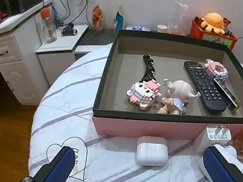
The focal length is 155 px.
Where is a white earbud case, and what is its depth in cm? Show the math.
Pixel: (152, 154)
Edges: (136, 150), (168, 151)
Size in pixels = √((168 - 136)² + (151 - 150)²) = 32 px
Actual size ≈ 4.2 cm
Distance from the camera = focal length · actual size / size in pixels = 155 · 4.2 / 32 = 20.3 cm
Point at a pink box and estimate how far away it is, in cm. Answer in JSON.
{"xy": [165, 129], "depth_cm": 20.4}
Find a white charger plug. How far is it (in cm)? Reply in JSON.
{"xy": [215, 137], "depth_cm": 18.2}
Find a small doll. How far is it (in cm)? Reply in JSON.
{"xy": [177, 96], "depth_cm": 24.1}
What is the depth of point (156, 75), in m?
0.312
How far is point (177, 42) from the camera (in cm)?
34.4
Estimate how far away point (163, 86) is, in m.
0.294
